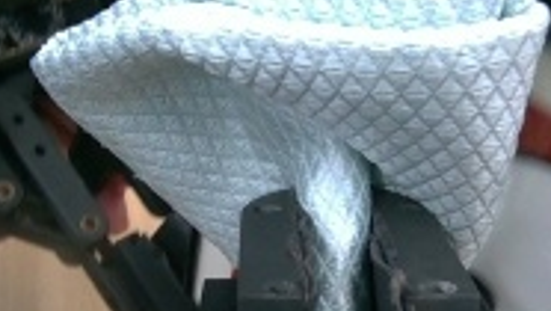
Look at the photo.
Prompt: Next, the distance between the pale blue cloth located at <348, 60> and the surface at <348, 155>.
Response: It comes to 1.7 centimetres.

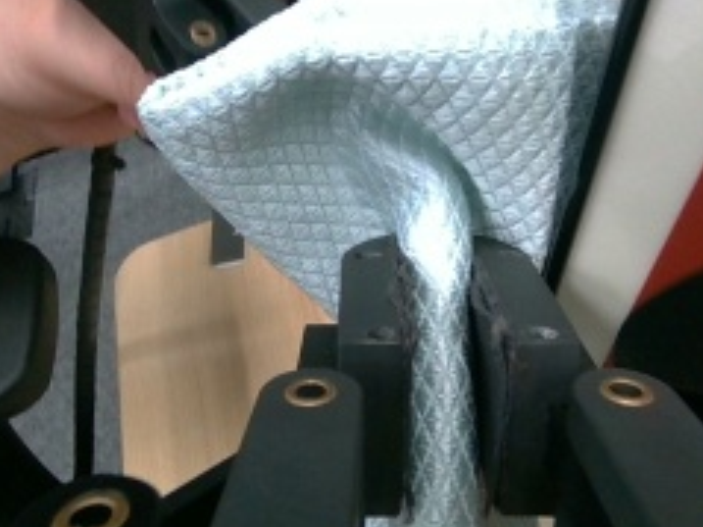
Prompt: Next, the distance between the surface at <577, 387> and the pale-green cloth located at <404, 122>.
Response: It comes to 4.2 centimetres.

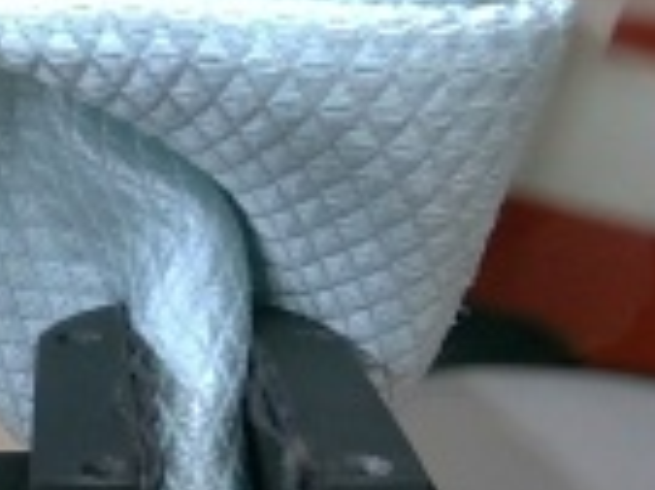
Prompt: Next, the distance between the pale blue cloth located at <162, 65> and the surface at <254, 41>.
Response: It comes to 0.7 centimetres.

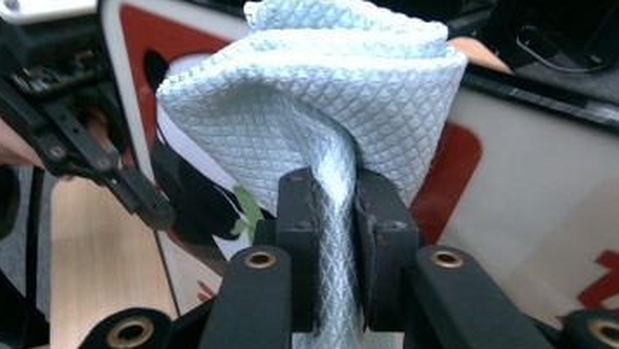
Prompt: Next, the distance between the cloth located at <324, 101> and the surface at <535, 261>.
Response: It comes to 7.1 centimetres.

